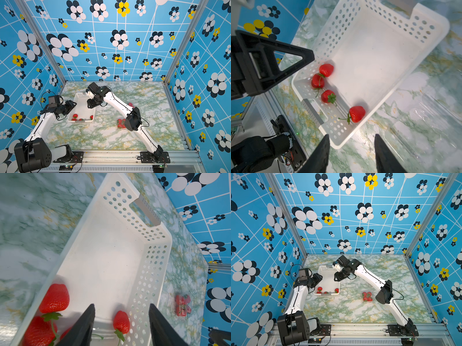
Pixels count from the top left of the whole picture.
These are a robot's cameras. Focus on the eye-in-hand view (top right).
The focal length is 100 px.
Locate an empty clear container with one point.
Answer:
(430, 127)

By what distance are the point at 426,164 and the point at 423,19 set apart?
28.0cm

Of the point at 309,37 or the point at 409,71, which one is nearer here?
the point at 409,71

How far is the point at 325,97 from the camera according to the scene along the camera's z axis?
0.965 feet

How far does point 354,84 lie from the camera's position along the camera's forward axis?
282mm

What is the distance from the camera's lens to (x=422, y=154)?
21.8 centimetres

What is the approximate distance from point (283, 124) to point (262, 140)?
8.8 cm

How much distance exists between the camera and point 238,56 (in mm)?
107

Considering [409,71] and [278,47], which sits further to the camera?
[409,71]

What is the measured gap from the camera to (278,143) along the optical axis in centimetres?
34.9

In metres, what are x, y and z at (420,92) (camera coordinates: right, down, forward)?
(0.174, 0.012, 0.222)

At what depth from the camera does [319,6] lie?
0.354 m

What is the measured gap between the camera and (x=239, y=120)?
0.536 metres

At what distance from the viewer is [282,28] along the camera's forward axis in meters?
0.397

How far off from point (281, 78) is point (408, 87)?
261 mm

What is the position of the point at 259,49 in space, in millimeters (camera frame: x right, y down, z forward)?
(-106, -42, 120)

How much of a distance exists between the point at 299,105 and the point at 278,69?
280 millimetres
